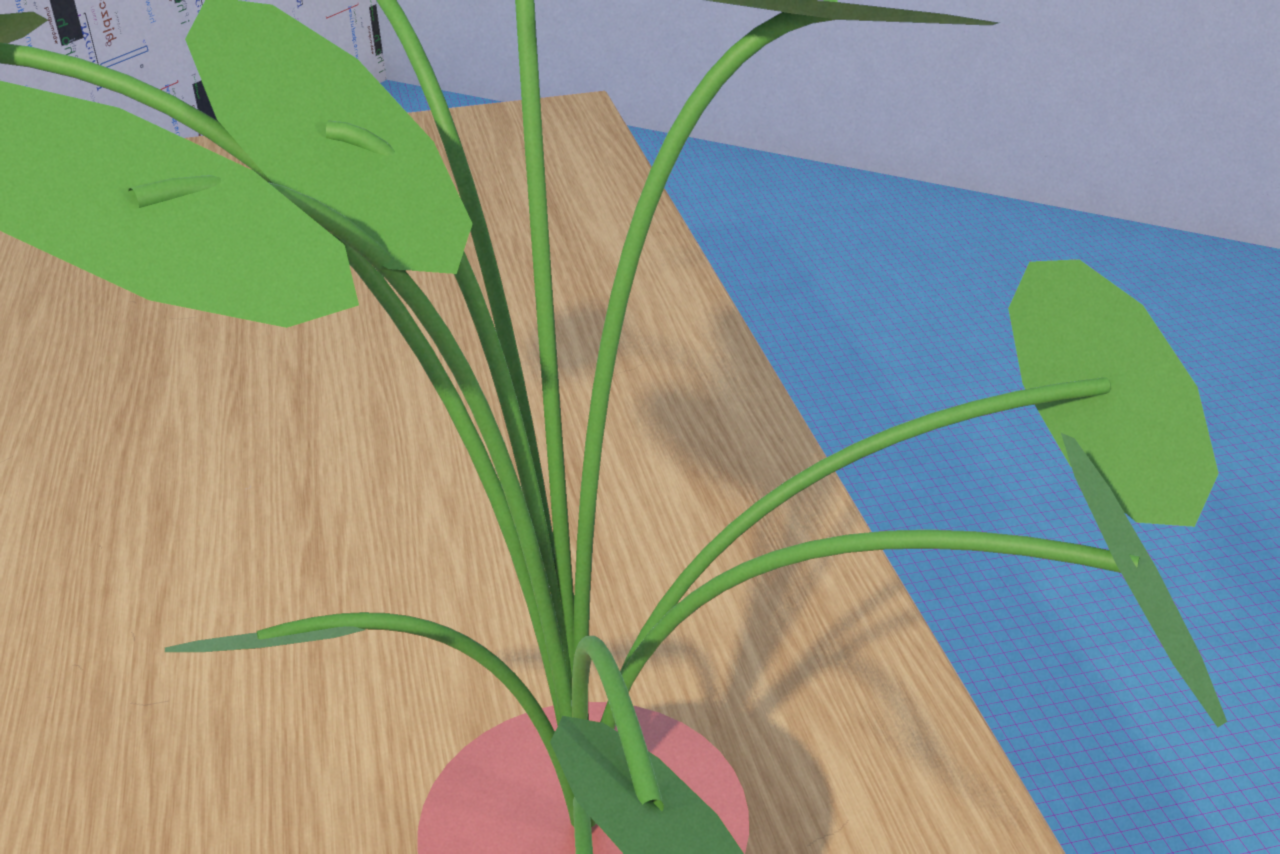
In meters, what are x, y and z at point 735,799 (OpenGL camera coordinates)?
(0.026, -0.103, -0.391)

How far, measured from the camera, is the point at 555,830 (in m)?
0.384

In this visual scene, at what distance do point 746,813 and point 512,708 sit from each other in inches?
6.68

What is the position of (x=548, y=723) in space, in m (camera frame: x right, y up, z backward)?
(-0.023, -0.076, -0.360)

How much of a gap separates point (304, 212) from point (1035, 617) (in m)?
1.564

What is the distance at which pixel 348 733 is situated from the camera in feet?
1.738

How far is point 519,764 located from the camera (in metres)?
0.405

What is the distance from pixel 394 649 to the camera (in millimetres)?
568

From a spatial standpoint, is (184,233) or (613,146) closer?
(184,233)

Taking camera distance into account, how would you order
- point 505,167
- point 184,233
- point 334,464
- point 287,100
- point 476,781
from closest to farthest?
point 184,233, point 287,100, point 476,781, point 334,464, point 505,167

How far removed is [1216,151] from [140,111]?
6.515ft

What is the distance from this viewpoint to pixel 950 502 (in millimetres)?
1881

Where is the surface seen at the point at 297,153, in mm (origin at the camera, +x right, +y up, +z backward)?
(-66, 53, -272)

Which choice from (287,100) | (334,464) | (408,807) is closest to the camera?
(287,100)

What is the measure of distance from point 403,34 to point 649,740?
0.212 meters

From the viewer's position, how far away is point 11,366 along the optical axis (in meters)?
0.766

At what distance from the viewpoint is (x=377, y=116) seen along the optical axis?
282mm

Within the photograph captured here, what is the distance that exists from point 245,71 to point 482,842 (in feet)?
0.698

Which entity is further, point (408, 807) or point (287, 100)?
point (408, 807)

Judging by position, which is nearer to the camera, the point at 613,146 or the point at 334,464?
the point at 334,464

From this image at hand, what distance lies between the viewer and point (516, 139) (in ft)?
3.323

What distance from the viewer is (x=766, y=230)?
2586 mm

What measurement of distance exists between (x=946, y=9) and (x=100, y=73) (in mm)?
2469
